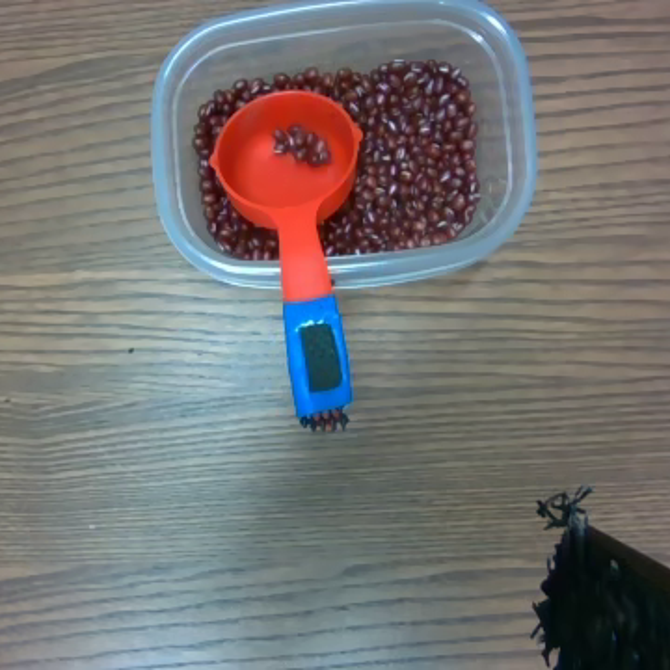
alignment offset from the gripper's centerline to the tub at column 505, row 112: 10.2 centimetres to the right, then 5.0 centimetres up
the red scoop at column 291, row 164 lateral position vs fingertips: 1.2 centimetres to the right
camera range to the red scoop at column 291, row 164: 29.6 centimetres
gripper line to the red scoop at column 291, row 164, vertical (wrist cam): 2.3 centimetres up
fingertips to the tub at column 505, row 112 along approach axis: 20.0 centimetres
